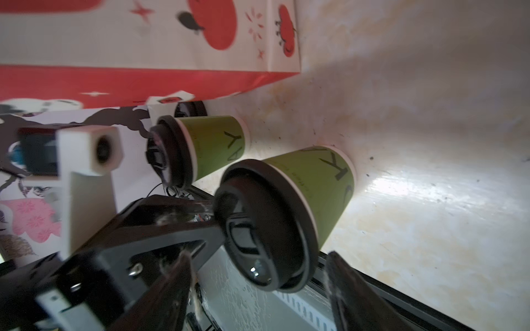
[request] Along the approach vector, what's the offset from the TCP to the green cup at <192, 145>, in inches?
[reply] 5.2 inches
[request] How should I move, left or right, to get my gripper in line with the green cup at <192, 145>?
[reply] left
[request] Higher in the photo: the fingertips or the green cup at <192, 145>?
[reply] the green cup at <192, 145>
